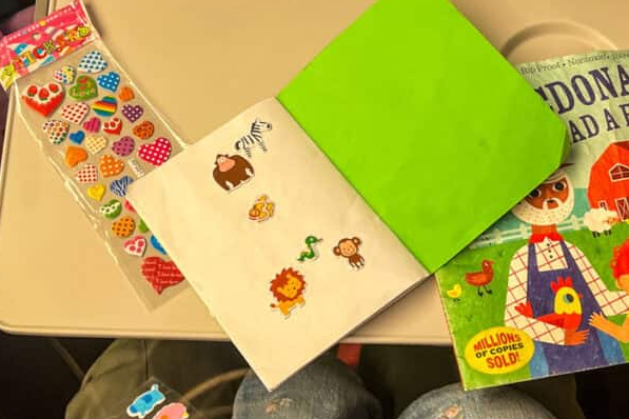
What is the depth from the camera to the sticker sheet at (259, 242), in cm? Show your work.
Edges: (202, 138), (348, 335)
Actual size across the view ≈ 19.3 cm
Size in pixels = sqrt((348 - 202)^2 + (335 - 138)^2) = 245 px
Focal length ≈ 730 px
Distance = focal length * actual size / size in pixels = 730 * 19.3 / 245 = 57.5 cm
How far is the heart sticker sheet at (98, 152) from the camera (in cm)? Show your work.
Edges: (13, 32), (182, 286)
Actual size across the view ≈ 26.2 cm
Size in pixels = sqrt((182 - 13)^2 + (286 - 32)^2) = 305 px
Distance = focal length * actual size / size in pixels = 730 * 26.2 / 305 = 62.7 cm
